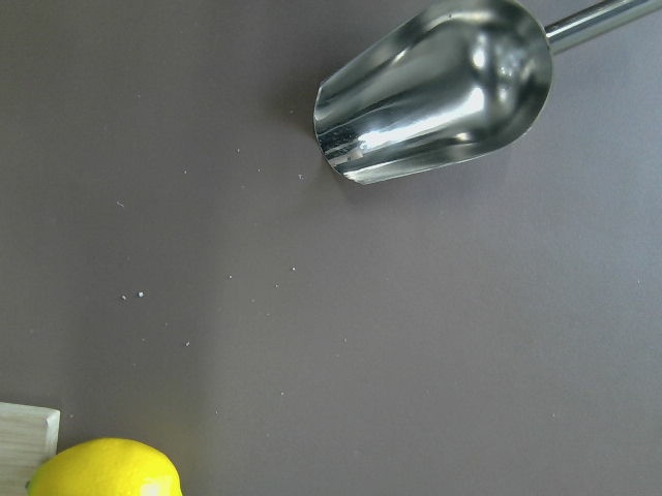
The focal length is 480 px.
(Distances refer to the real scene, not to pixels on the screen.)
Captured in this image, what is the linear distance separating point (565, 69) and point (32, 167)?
36.6 cm

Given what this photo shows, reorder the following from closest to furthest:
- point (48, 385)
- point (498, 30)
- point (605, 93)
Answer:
point (498, 30) < point (48, 385) < point (605, 93)

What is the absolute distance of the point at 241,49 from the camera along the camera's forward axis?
12.42 inches

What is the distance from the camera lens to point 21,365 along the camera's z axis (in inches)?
12.43

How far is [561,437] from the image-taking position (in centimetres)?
35.4

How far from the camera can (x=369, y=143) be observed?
31.3 centimetres

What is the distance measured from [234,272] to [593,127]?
273mm

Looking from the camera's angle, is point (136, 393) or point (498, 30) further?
point (136, 393)

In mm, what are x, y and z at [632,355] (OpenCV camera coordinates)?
(223, 82, 355)

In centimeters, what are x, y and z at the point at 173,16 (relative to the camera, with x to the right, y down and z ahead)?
(-10.3, -15.0, 31.0)

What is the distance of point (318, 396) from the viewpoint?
335 millimetres

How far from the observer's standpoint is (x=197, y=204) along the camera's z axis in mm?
319

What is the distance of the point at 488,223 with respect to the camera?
338mm

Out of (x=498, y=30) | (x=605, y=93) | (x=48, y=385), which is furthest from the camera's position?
(x=605, y=93)

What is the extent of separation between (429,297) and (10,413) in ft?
0.957

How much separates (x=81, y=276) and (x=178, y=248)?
0.215ft

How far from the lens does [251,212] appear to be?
323 mm

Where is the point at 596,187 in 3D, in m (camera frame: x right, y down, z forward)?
(0.190, -0.042, 0.344)

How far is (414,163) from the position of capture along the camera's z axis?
0.312 m

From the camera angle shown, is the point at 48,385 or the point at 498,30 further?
the point at 48,385

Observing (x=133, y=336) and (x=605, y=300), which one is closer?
(x=133, y=336)

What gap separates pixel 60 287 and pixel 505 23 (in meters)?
0.330

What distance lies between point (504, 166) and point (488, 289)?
8.8 centimetres
